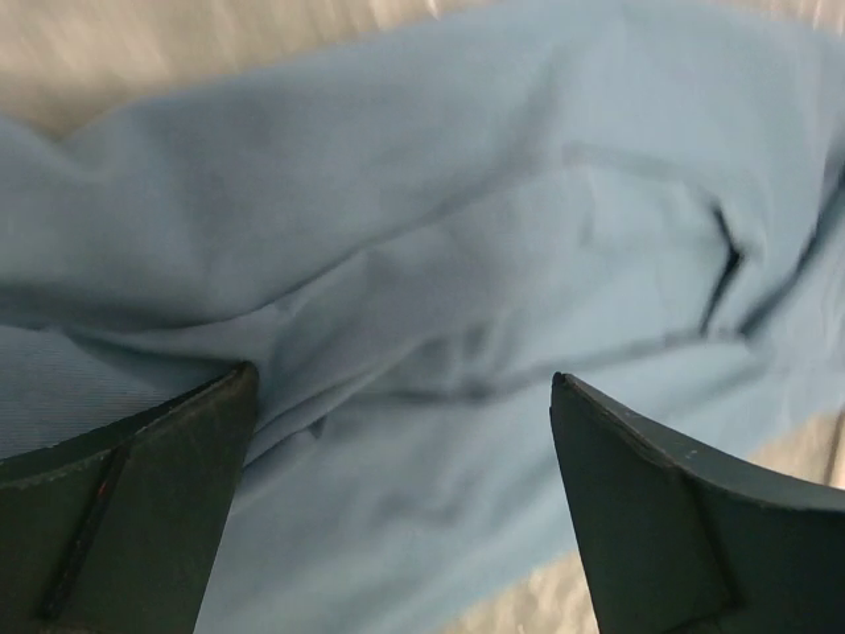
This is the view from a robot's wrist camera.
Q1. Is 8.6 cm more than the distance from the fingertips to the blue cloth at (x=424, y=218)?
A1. yes

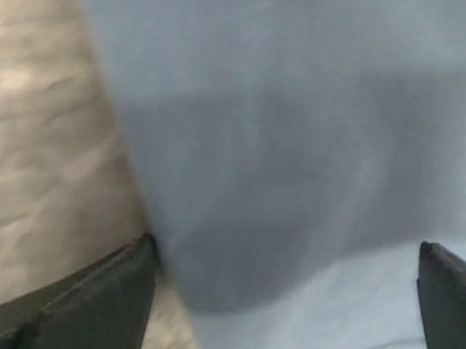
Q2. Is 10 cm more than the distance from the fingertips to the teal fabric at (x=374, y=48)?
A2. yes

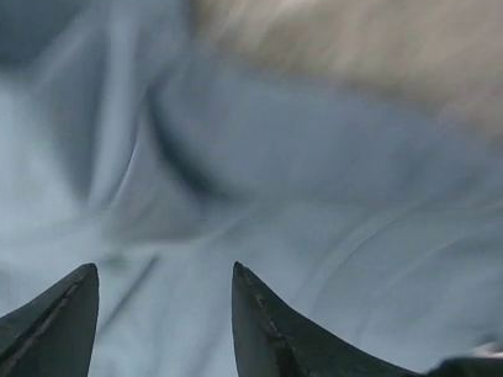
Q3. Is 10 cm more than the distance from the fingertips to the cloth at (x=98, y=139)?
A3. yes

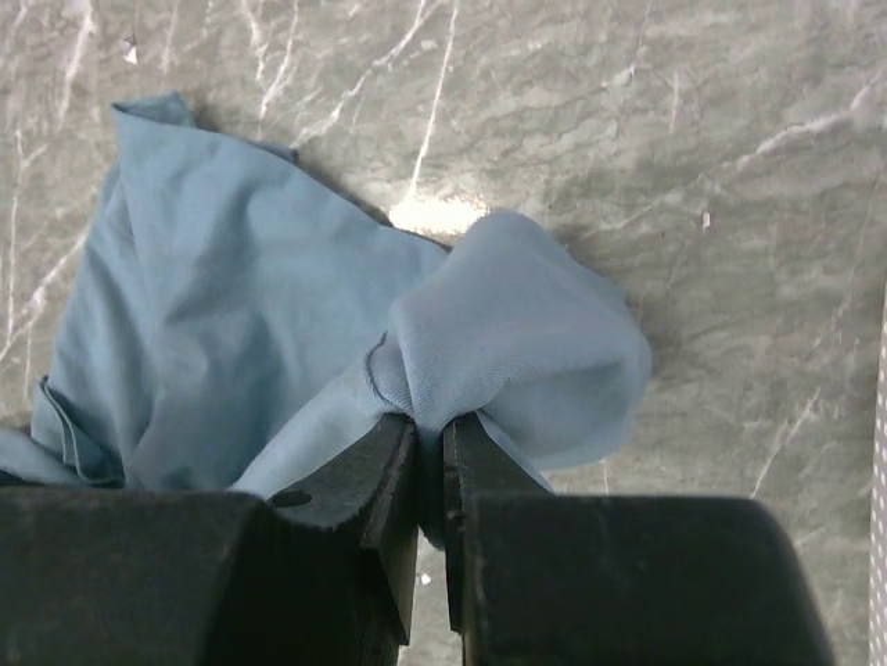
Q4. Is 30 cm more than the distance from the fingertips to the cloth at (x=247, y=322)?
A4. yes

